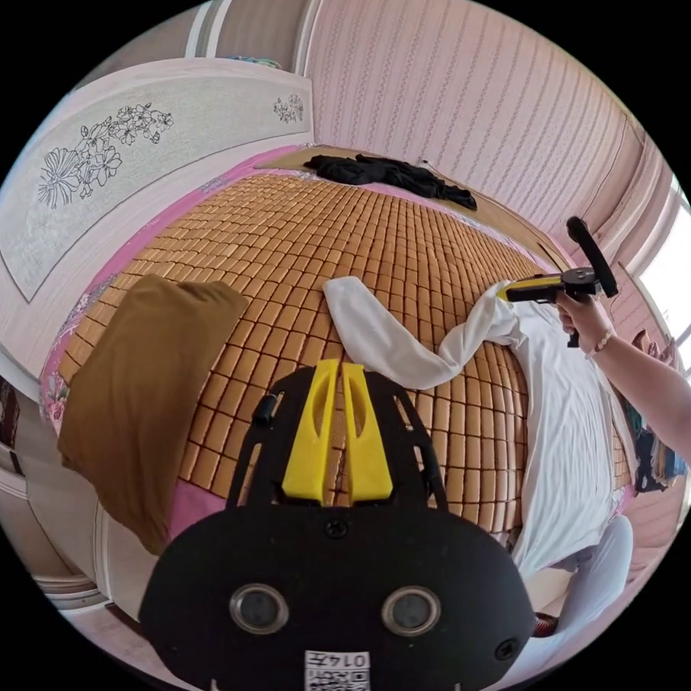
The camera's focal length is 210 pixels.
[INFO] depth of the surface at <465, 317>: 33.2 centimetres.
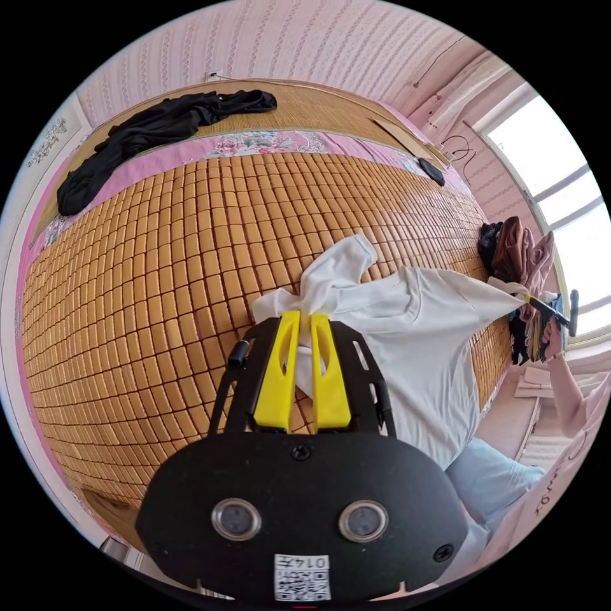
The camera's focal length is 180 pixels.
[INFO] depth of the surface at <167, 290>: 18.8 centimetres.
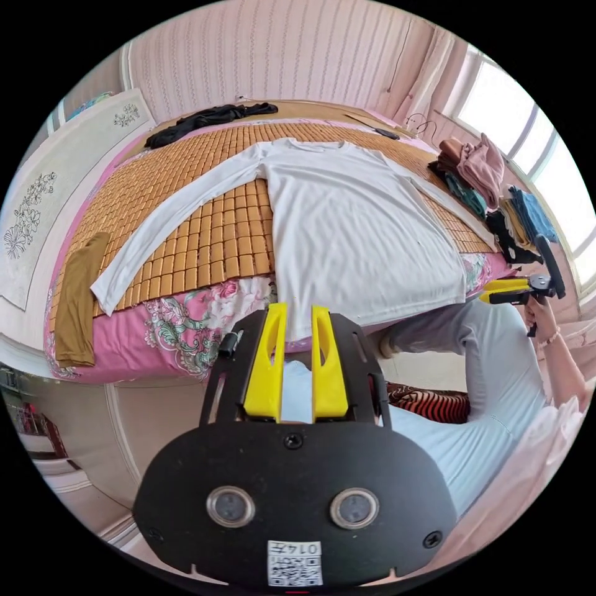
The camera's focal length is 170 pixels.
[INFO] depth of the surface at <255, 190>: 31.7 centimetres.
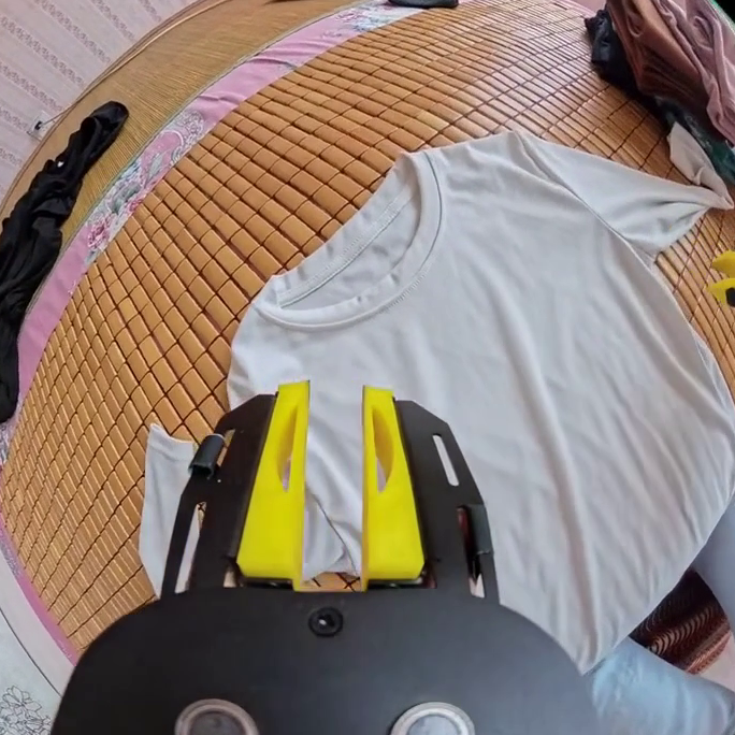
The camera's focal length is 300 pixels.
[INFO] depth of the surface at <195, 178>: 29.8 centimetres.
